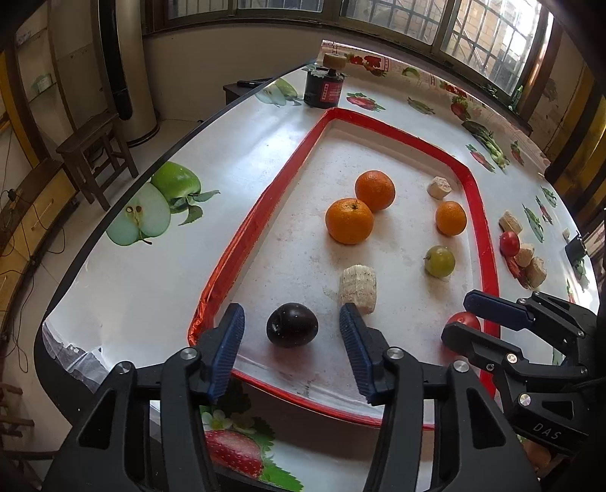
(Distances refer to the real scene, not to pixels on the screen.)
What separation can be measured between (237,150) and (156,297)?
16.2cm

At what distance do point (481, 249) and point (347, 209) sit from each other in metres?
0.153

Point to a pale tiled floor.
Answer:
(22, 340)

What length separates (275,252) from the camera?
16.6cm

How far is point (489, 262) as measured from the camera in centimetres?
15.7

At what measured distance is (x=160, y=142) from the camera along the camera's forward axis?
56.64 inches

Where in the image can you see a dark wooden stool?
(94,151)

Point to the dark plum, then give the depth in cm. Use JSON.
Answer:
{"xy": [291, 324], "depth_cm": 11.6}

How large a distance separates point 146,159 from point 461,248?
5.794ft

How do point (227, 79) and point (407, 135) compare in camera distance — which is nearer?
point (407, 135)

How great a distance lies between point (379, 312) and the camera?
0.148 metres

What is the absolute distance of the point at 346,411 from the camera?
0.112 m

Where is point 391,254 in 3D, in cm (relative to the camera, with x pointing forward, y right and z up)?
(17.5, 8.1, -0.5)

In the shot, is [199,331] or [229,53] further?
[229,53]

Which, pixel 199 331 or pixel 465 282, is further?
pixel 465 282

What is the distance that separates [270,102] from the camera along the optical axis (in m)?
0.281

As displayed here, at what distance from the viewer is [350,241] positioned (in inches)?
6.53

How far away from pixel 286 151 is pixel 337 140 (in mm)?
69

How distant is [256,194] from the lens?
7.69 inches

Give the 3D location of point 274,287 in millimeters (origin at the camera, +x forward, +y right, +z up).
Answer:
(151, -11, -26)

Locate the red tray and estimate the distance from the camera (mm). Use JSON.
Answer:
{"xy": [242, 235], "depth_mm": 136}
